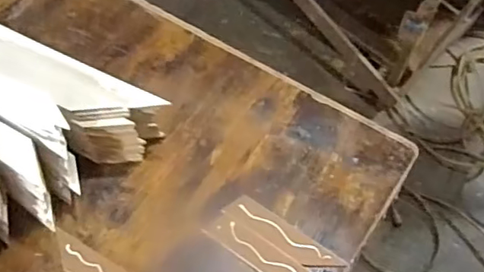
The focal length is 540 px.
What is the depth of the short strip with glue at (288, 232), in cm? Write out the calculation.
Edges: (232, 203), (336, 268)
Physical span ≈ 15.7 cm
Span in pixels = √((336 − 232)² + (268 − 203)²) = 123 px
Depth = focal length × physical span ÷ span in pixels = 540 × 15.7 ÷ 123 = 68.9 cm
